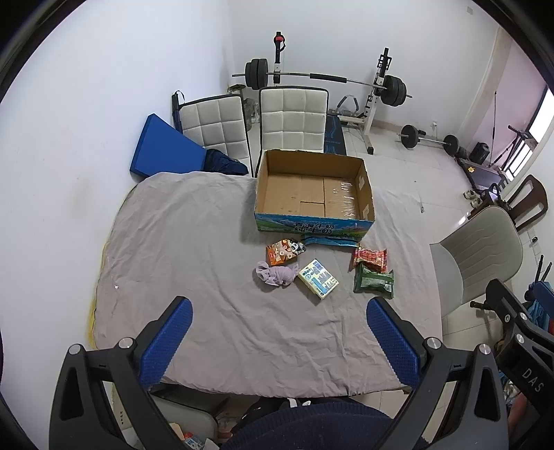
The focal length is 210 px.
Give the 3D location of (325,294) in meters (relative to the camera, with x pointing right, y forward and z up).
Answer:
(0.121, 0.525, -0.156)

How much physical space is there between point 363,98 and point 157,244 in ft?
7.57

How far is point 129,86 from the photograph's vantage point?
21.13 inches

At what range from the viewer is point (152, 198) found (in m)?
0.68

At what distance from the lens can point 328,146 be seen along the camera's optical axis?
65.79 inches

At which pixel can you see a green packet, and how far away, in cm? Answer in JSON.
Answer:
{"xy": [374, 282], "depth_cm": 54.6}

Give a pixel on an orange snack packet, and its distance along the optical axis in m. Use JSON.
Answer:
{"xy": [284, 251], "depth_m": 0.585}

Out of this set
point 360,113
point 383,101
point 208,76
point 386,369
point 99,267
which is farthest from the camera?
point 360,113

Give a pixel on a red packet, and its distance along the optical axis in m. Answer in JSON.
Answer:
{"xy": [370, 258], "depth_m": 0.587}

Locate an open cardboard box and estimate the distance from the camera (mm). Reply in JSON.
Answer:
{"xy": [313, 173], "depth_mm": 743}

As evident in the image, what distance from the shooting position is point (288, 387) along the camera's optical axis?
1.440ft

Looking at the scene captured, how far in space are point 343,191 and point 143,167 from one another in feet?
2.66

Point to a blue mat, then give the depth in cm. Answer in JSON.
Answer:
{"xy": [162, 151], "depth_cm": 82.0}

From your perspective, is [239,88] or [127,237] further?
[239,88]

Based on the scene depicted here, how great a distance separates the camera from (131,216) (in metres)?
0.64

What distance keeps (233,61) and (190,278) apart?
2137 millimetres

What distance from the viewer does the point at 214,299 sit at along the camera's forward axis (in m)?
0.55

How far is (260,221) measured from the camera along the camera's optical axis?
23.46 inches

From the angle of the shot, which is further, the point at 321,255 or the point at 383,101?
the point at 383,101

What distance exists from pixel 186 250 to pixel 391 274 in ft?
2.05

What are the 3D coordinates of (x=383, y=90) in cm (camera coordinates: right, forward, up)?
(98.2, 146.4, 135.1)

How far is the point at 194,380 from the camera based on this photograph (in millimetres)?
438

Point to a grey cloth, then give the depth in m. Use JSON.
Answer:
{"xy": [193, 249], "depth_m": 0.612}
